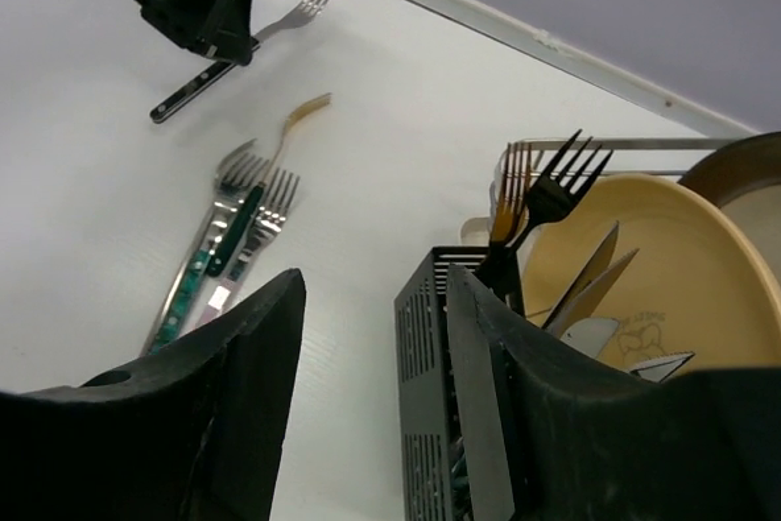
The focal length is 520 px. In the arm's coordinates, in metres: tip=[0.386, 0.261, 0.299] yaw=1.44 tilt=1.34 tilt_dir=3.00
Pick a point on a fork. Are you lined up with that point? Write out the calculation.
Fork: at (309, 8)
Going straight down, the gripper lands at: (361, 398)
Gap right in the image ≈ -0.062 m
Gap up in the image ≈ 0.370 m
Image right, in the arm's axes = (cos(yaw), sin(yaw)) = (cos(1.44), sin(1.44)) = (0.130, 0.991)
Image up, in the arm's axes = (-sin(yaw), cos(yaw)) = (-0.991, 0.130)
Move = gap right × image right + gap up × image up = -0.062 × (0.130, 0.991) + 0.370 × (-0.991, 0.130) = (-0.375, -0.013) m
Target = tip + move = (0.386, 0.261) + (-0.375, -0.013) = (0.011, 0.248) m
Length of the move = √((-0.375)² + (-0.013)²) = 0.375 m
Lined up (within 0.02 m)? 0.375 ≥ 0.02, so no
